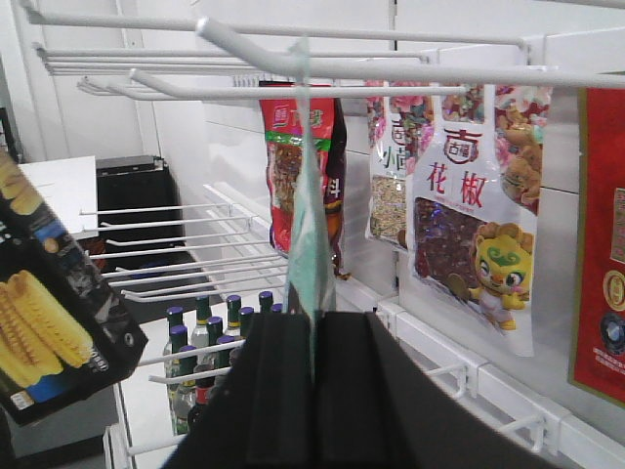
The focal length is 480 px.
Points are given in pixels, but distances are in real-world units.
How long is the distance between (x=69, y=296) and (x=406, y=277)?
0.415 metres

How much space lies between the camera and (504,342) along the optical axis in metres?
0.346

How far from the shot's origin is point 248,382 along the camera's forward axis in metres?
0.085

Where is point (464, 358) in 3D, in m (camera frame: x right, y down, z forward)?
(0.154, 0.143, 0.492)

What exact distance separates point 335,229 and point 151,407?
0.732 metres

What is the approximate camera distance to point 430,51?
0.454 metres

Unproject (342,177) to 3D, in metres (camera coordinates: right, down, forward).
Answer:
(0.035, -0.048, 0.567)

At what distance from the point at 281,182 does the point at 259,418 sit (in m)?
0.576

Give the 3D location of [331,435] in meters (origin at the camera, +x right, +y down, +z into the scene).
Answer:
(0.003, 0.033, 0.072)

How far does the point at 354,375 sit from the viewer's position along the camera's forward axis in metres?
0.089

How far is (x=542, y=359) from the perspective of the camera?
17.06 inches

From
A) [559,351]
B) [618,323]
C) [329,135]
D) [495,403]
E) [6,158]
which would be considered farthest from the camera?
[329,135]

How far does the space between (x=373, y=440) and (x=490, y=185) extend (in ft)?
0.909

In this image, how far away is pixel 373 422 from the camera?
7.7 cm

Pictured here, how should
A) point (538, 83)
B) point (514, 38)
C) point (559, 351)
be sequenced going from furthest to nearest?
point (559, 351) > point (514, 38) > point (538, 83)

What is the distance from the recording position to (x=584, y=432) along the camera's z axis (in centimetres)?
38.3

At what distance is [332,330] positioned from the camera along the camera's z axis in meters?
0.105

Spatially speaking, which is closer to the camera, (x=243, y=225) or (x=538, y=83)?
(x=538, y=83)

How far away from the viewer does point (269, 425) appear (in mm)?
73

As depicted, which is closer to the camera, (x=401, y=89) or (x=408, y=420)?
(x=408, y=420)

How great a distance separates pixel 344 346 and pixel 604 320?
299 millimetres

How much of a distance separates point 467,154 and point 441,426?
295 mm
